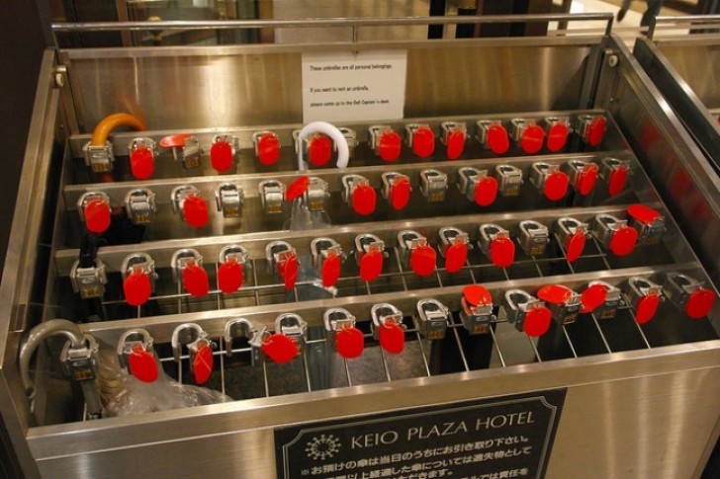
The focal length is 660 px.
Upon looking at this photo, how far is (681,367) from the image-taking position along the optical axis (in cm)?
117

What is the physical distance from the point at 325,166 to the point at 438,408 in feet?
2.34

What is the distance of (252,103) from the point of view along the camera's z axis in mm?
1496

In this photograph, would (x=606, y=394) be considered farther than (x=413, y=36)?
No

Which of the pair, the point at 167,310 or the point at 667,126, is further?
the point at 167,310

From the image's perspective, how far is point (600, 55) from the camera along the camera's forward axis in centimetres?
158

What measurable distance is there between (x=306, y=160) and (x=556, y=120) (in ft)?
1.95

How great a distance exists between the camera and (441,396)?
1085mm

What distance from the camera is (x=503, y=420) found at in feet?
3.78

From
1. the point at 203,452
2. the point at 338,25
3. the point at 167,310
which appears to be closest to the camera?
the point at 203,452

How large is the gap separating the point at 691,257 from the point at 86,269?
1.15 meters

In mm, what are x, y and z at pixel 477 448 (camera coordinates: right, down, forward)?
(210, 375, 1177)

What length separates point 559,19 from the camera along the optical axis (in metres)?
1.45

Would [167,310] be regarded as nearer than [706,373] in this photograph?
No

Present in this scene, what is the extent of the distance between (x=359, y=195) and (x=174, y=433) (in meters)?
0.58

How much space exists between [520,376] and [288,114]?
2.63 feet

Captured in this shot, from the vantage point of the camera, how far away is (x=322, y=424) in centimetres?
106

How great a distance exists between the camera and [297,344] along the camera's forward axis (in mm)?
1114

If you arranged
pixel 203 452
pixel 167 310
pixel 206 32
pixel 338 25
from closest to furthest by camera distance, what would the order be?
1. pixel 203 452
2. pixel 338 25
3. pixel 167 310
4. pixel 206 32

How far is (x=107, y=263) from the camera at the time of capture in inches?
48.2

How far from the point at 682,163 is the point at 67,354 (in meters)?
1.21

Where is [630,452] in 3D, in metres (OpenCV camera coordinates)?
(0.52, 0.41, 1.27)

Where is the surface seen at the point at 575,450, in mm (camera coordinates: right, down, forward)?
(406, 400, 1242)
